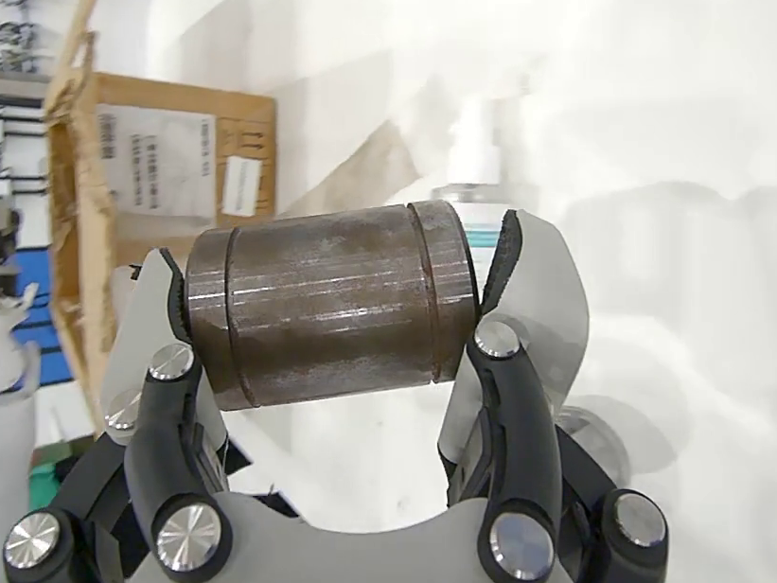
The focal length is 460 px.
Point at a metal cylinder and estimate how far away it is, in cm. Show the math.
Position in the image: (344, 303)
Edges: (319, 216), (345, 394)
Span in pixels = sqrt((345 - 319)^2 + (394 - 216)^2) = 180 px
True span: about 4.6 cm
Depth = focal length * true span / span in pixels = 460 * 4.6 / 180 = 11.8 cm
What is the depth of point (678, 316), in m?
0.171
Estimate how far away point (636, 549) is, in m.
0.068
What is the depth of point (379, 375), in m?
0.113
